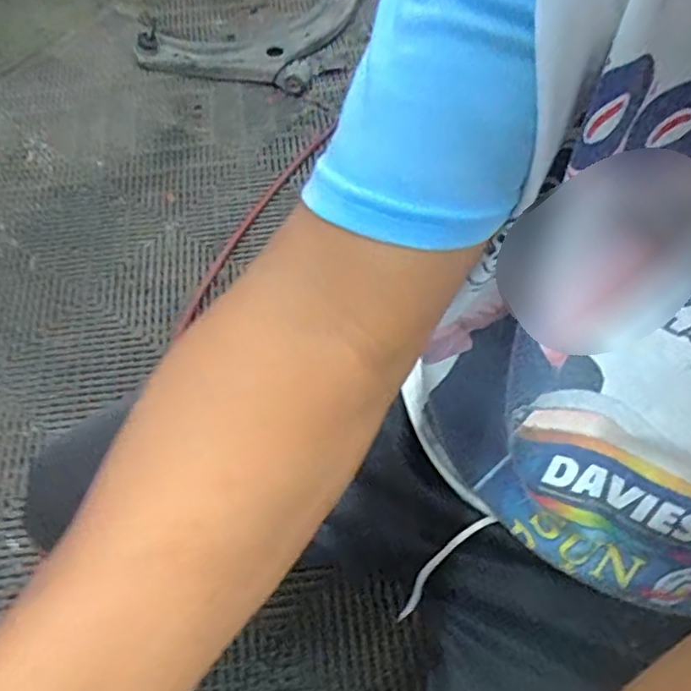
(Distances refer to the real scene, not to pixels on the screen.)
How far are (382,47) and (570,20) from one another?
0.219 feet

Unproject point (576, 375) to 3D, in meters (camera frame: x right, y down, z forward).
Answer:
(0.121, 0.016, 0.329)

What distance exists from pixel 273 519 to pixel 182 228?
3.056 ft

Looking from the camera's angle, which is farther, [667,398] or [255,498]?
[667,398]

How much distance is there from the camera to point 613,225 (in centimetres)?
26.8

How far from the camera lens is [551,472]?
1.198ft

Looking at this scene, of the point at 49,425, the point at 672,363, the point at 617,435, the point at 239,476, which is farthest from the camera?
the point at 49,425

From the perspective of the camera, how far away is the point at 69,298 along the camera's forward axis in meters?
0.992

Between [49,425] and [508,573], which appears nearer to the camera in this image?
[508,573]

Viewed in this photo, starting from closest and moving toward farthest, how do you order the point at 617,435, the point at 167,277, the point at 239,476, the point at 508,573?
the point at 239,476
the point at 617,435
the point at 508,573
the point at 167,277

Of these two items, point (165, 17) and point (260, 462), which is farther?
point (165, 17)

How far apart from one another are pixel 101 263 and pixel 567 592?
0.901 m

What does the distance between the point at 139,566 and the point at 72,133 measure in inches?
48.01

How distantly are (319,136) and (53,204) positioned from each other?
52.0cm

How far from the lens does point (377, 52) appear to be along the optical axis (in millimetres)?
241

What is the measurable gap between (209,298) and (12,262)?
365 millimetres

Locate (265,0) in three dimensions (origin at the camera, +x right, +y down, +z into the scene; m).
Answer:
(-0.182, -0.769, 1.390)

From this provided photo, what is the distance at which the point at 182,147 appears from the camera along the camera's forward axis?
1.182 metres

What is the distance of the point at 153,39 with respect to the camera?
1309 mm

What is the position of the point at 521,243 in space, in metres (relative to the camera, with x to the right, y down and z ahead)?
(0.075, -0.044, 0.270)

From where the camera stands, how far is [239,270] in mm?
1054

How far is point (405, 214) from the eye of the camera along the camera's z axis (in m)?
0.234

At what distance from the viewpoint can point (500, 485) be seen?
0.407m
